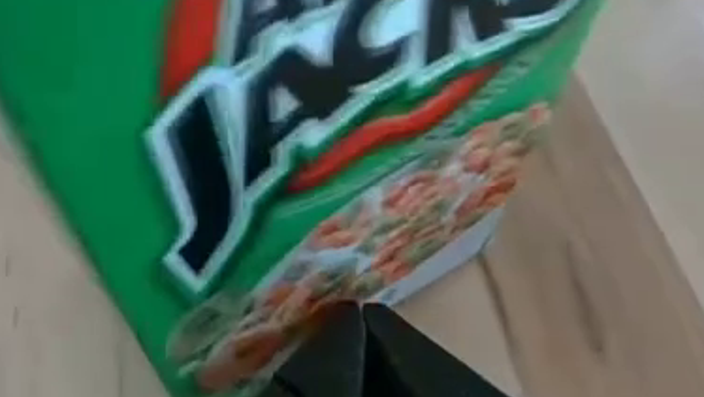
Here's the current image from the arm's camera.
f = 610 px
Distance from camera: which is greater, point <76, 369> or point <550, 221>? Ranking point <76, 369> and point <550, 221> by depth, the farther comes out as point <550, 221>.
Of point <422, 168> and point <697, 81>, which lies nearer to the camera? Of point <422, 168> and point <697, 81>, the lower depth value goes to point <422, 168>.
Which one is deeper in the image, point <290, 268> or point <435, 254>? Of point <435, 254> and point <290, 268>, the more distant from the viewpoint is point <435, 254>.
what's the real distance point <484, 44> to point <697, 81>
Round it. Point <484, 44> and point <697, 81> are 12 centimeters apart.
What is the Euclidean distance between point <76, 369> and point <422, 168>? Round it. As the crow flies, point <76, 369> to point <422, 168> is 8 centimeters.
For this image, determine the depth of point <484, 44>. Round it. The distance from the camera to point <484, 44> is 8 centimeters.
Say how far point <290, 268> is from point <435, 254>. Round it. In the real scene, point <290, 268> and point <435, 254> are separated by 4 centimeters, point to point.
